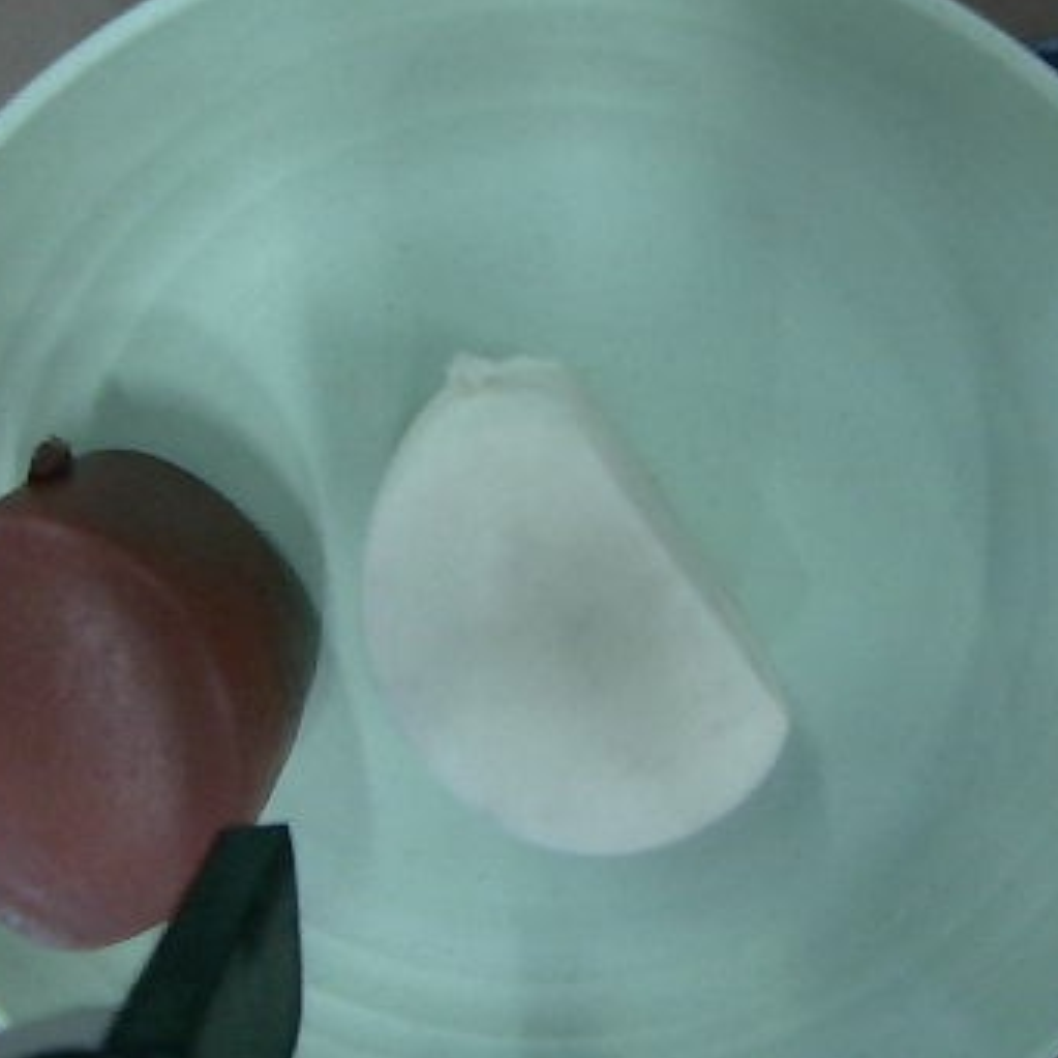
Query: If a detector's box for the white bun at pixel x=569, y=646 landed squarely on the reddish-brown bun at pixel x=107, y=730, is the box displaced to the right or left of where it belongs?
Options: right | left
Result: left
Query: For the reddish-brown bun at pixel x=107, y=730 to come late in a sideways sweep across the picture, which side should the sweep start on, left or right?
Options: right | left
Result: right
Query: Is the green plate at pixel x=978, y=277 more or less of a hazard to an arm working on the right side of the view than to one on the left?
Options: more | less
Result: more
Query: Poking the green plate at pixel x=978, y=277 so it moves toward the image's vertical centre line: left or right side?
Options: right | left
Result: right
